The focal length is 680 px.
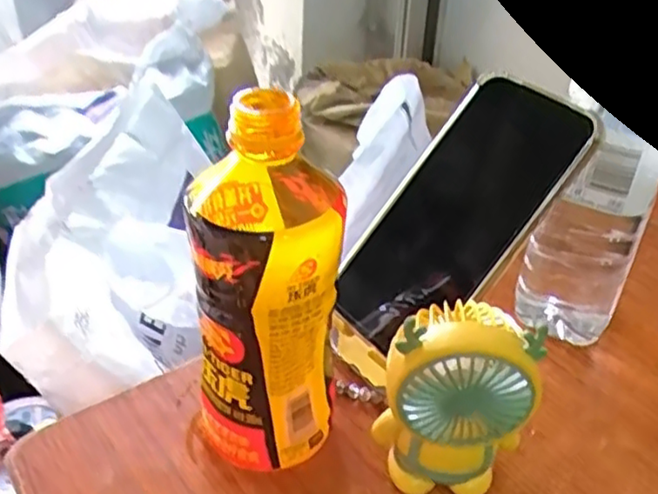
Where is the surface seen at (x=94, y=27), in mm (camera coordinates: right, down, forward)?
(-438, -410, 1266)

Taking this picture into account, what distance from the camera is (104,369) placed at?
0.464m

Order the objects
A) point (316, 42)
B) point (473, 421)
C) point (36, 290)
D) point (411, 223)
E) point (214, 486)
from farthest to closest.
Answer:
point (316, 42) → point (36, 290) → point (411, 223) → point (214, 486) → point (473, 421)

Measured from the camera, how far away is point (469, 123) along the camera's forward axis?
39.9 cm

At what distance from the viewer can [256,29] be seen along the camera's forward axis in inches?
66.93

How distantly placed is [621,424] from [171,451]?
0.826 ft

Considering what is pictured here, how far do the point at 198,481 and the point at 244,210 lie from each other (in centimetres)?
14.0

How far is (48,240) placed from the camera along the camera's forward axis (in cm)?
65.7

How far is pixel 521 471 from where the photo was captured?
0.358 meters

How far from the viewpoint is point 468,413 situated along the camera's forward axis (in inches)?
12.00

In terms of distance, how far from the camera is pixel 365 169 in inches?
24.89

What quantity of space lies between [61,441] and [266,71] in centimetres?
145.3

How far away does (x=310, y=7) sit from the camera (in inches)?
60.36

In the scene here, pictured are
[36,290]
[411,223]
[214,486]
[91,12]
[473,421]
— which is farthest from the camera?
[91,12]

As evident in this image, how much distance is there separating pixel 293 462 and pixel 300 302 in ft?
0.348

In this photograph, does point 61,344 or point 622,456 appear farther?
point 61,344

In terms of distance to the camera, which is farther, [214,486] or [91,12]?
[91,12]

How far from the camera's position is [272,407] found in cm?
32.5

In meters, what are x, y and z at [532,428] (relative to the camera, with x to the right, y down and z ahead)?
(0.114, 0.102, 0.381)

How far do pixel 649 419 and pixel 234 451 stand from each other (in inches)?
9.37

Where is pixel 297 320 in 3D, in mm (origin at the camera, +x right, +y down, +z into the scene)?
(-14, 33, 300)

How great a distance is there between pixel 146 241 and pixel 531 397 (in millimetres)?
485

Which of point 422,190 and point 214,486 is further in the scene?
point 422,190
